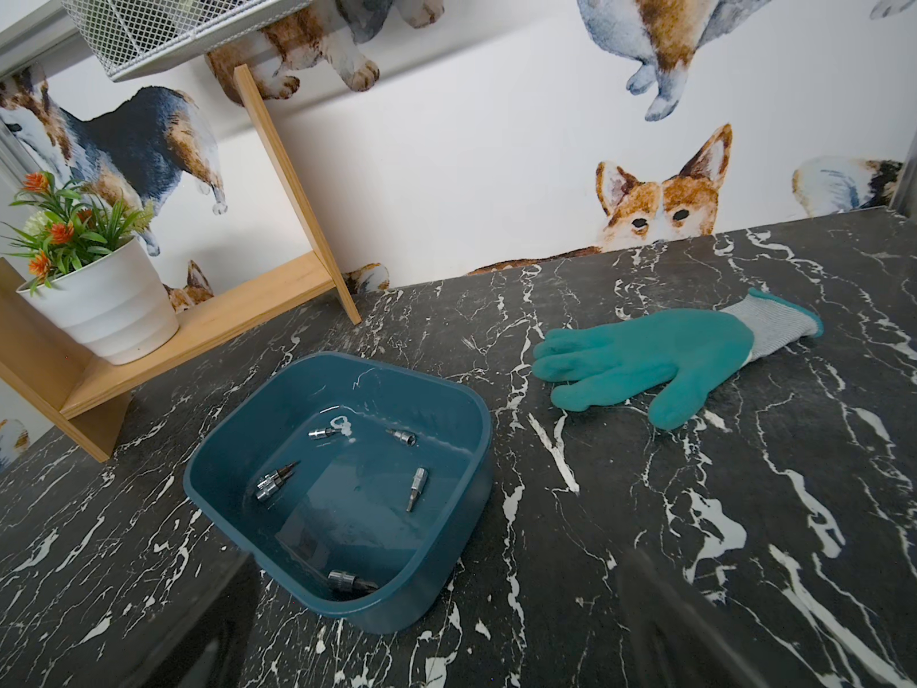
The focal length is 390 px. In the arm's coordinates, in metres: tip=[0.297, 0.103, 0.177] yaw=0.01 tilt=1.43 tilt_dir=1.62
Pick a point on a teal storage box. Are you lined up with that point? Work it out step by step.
Teal storage box: at (336, 519)
Going straight down, the gripper lands: below the picture
Gap right in the picture ≈ -0.138 m
Gap up in the picture ≈ 0.134 m
Picture right, in the arm's axes = (cos(yaw), sin(yaw)) = (cos(0.01), sin(0.01)) = (1.000, 0.010)
Picture up, in the arm's axes = (-sin(yaw), cos(yaw)) = (-0.010, 1.000)
Move = gap right × picture right + gap up × picture up = -0.138 × (1.000, 0.010) + 0.134 × (-0.010, 1.000) = (-0.139, 0.133) m
Goal = tip + move = (0.297, 0.103) + (-0.139, 0.133) = (0.158, 0.236) m
Distance to move = √((-0.139)² + 0.133²) = 0.192 m
Lined up (within 0.02 m)? 0.192 ≥ 0.02, so no
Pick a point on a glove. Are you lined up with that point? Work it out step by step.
Glove: at (688, 347)
Going straight down, the gripper lands: below the picture
Gap right in the picture ≈ 0.172 m
Gap up in the picture ≈ 0.218 m
Picture right, in the arm's axes = (cos(yaw), sin(yaw)) = (cos(0.01), sin(0.01)) = (1.000, 0.010)
Picture up, in the arm's axes = (-sin(yaw), cos(yaw)) = (-0.010, 1.000)
Move = gap right × picture right + gap up × picture up = 0.172 × (1.000, 0.010) + 0.218 × (-0.010, 1.000) = (0.170, 0.220) m
Goal = tip + move = (0.297, 0.103) + (0.170, 0.220) = (0.467, 0.323) m
Distance to move = √(0.170² + 0.220²) = 0.278 m
Lined up (within 0.02 m)? 0.278 ≥ 0.02, so no
